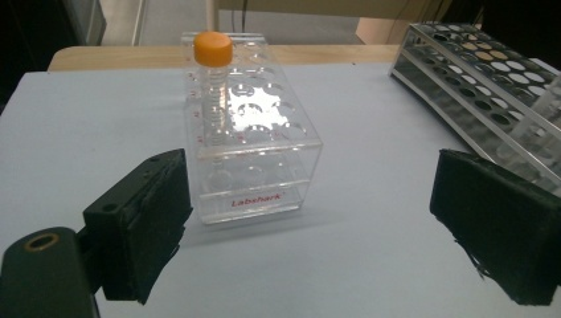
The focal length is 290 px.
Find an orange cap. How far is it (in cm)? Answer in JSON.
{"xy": [211, 43], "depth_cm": 15.0}
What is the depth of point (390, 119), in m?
0.34
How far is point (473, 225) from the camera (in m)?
0.08
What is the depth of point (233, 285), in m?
0.18
